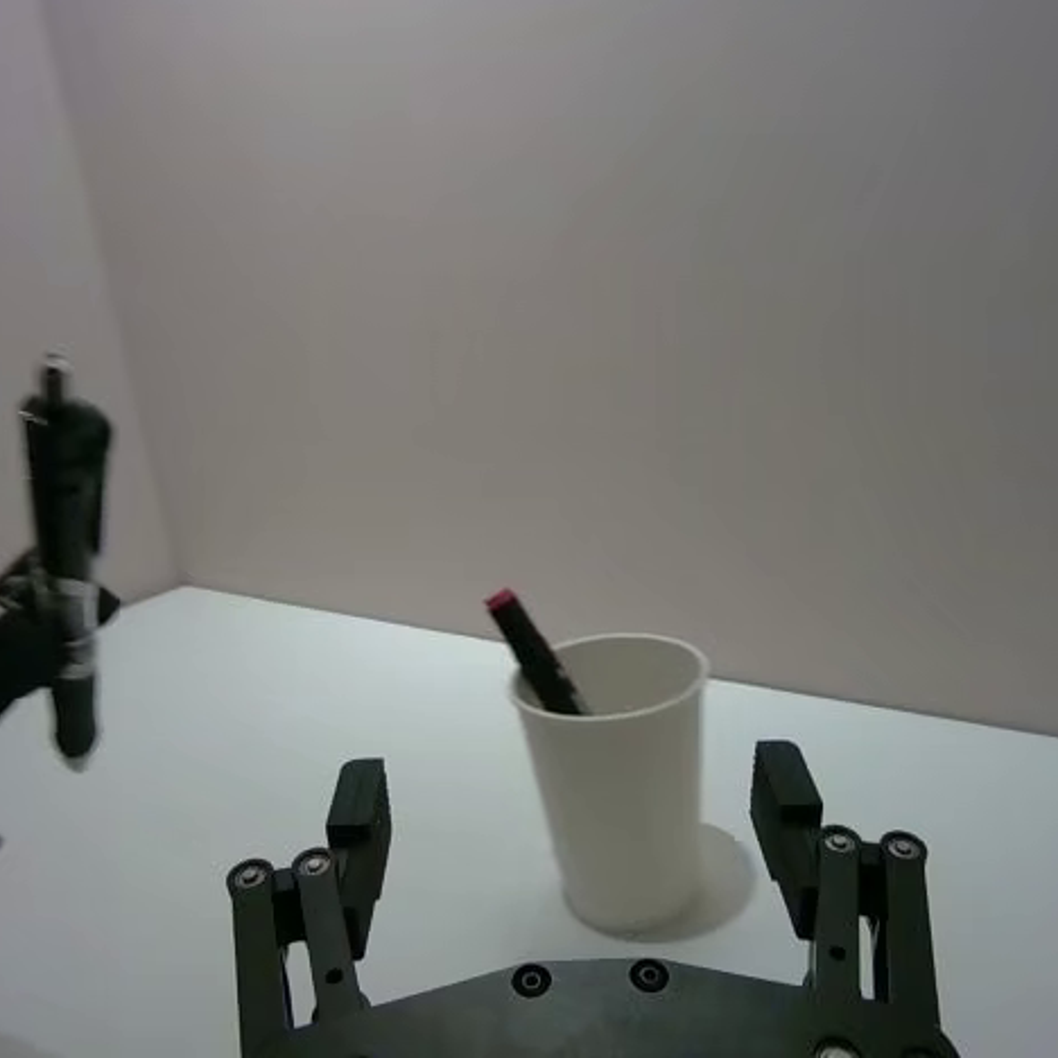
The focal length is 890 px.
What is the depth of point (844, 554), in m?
0.549
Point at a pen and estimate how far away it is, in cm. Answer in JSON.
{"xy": [541, 668], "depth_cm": 39.3}
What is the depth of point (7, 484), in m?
0.809
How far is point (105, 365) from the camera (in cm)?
86.8
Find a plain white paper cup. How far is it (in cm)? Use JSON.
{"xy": [616, 769], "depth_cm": 36.0}
